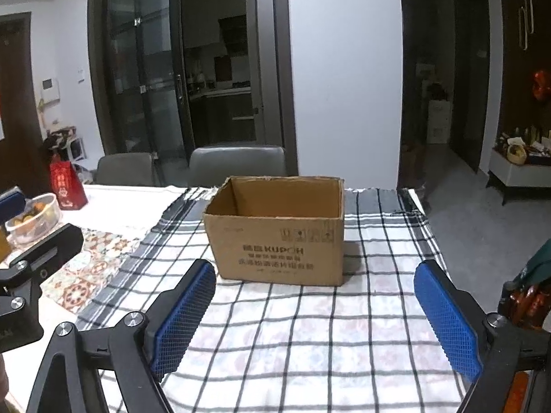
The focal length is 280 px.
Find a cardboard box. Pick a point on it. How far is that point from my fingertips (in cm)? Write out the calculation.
Where the fingertips would meet: at (317, 258), depth ≈ 12.9 cm
Cardboard box: at (277, 248), depth ≈ 44.2 cm
Forward = object depth - fingertip depth = 44.2 - 12.9 = 31.3 cm
Right of the fingertips ≈ -6.2 cm
Down from the fingertips ≈ 7.2 cm
Distance = √(forward² + right² + down²) = √(31.3² + (-6.2)² + 7.2²) = 32.7 cm
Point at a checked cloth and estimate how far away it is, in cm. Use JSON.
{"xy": [311, 345], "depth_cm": 36.3}
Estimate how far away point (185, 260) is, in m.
0.545
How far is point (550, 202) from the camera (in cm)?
192.4
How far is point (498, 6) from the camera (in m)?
1.695
